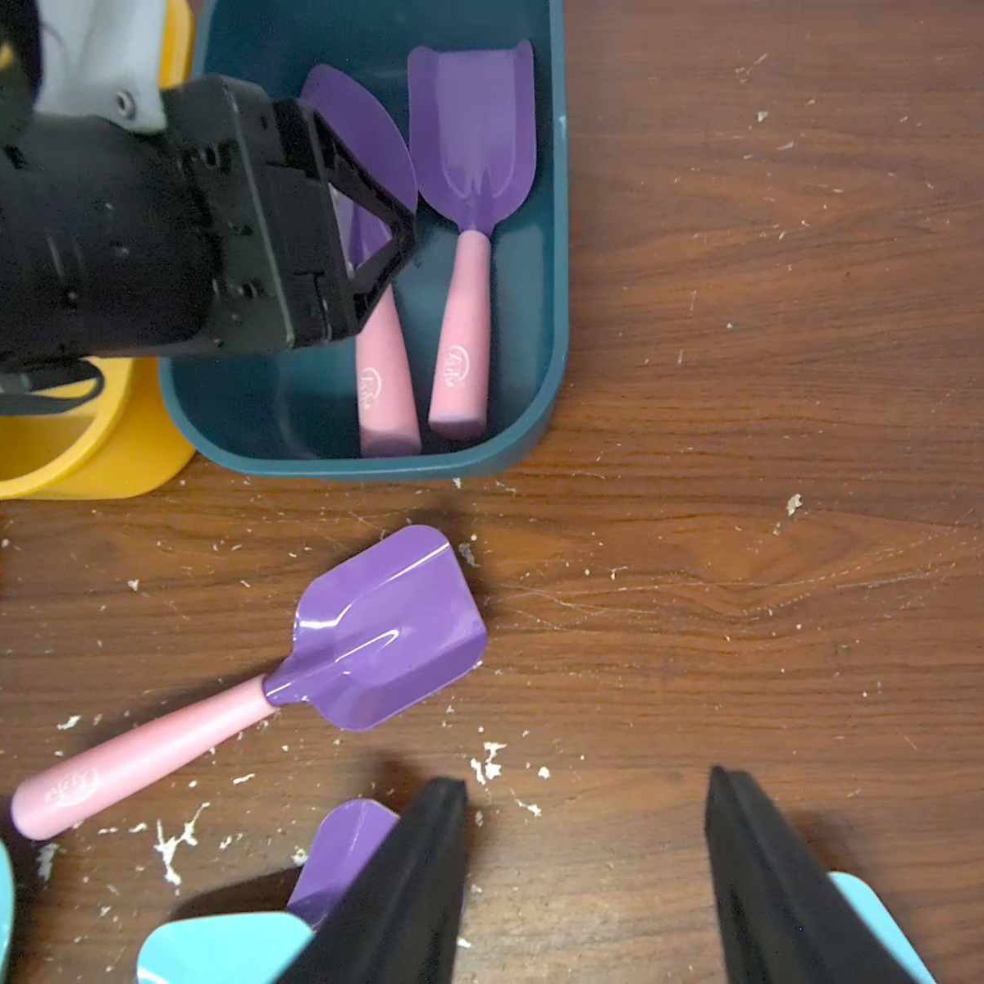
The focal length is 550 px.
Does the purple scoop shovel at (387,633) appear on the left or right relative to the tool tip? left
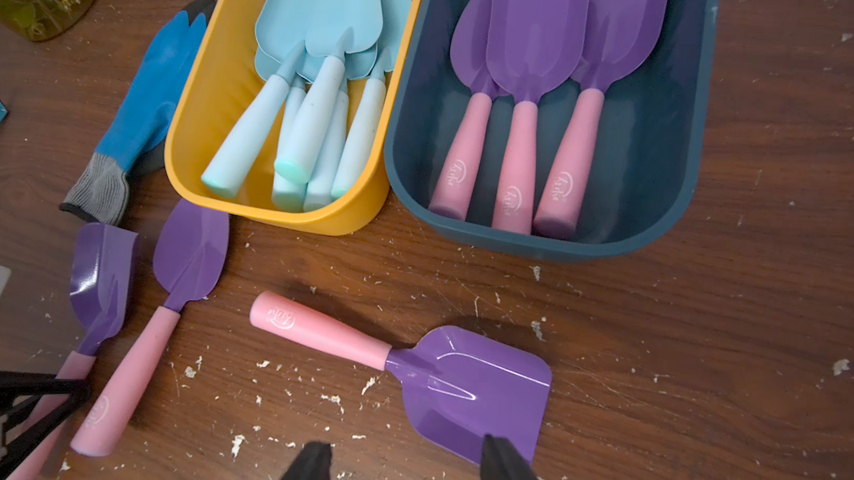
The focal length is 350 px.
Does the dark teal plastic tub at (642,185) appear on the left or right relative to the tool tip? right
